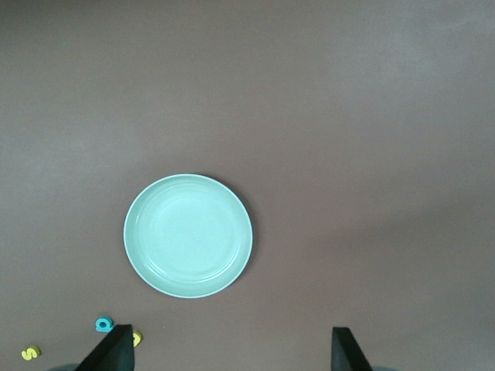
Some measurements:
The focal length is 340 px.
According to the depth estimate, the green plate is 544 mm from the camera.
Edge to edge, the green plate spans 199 mm.
